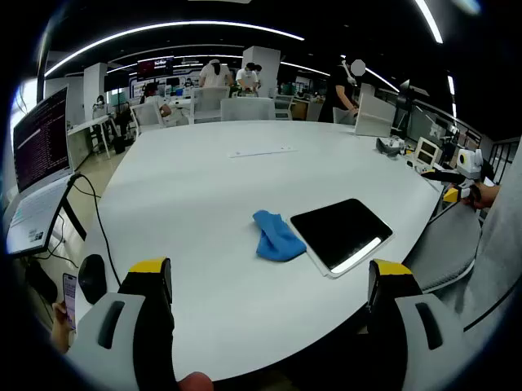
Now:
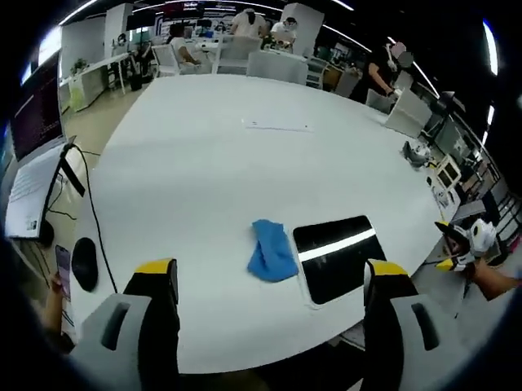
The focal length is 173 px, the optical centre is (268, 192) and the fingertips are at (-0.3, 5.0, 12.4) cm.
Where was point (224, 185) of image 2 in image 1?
[221, 197]
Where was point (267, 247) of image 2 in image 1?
[272, 232]
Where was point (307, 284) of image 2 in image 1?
[319, 258]
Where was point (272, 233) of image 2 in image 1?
[273, 221]
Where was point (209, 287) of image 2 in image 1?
[221, 277]
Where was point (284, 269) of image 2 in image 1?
[292, 248]
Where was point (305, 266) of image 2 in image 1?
[311, 244]
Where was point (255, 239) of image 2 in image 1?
[258, 231]
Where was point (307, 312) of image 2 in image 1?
[327, 282]
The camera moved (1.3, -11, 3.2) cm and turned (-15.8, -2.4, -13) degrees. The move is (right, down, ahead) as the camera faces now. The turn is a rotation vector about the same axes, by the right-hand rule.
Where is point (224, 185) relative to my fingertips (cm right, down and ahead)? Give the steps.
Match in image 1: (221, 197)
Lens distortion: small
With the camera's turn undone = (221, 197) rotated by (15.8, 2.4, 13) degrees = (233, 139)
Shift in y = 139 - 185 = -46 px
Pixels from centre = 139 - 192 = -53 px
Depth = (focal length * move down - pixels from centre * move ahead) / shift = (173 * (-11) - (-53) * 3.2) / (-46) = (-1903 - (-169.6)) / (-46) = -1733.4 / (-46) = 37.7 cm
Right of the camera = (x - centre x) * depth / focal length = (224 - 268) * 37.7 / 173 = -9.6 cm
Down from the camera = (y - centre y) * depth / focal length = (185 - 192) * 37.7 / 173 = -1.5 cm
From the fingertips = (right, down, depth) - fingertips = (-9.6, -1.5, 37.7) - (-0.3, 5.0, 12.4) = (-9.3, -6.5, 25.3) cm
Between the fingers? no
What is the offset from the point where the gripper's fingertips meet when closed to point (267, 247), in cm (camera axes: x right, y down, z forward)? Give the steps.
Match in image 1: (272, 232)
Lens distortion: small
With the camera's turn undone = (272, 232) rotated by (15.8, 2.4, 13) degrees = (276, 185)
Shift in y = 185 - 247 = -62 px
Pixels from centre = 185 - 192 = -7 px
Depth = (focal length * move down - pixels from centre * move ahead) / shift = (173 * (-11) - (-7) * 3.2) / (-62) = (-1903 - (-22.4)) / (-62) = -1880.6 / (-62) = 30.3 cm
Right of the camera ≈ -0.1 cm
Down from the camera ≈ 9.9 cm
From the fingertips = (right, down, depth) - fingertips = (-0.1, 9.9, 30.3) - (-0.3, 5.0, 12.4) = (0.2, 4.9, 17.9) cm
Between the fingers? no
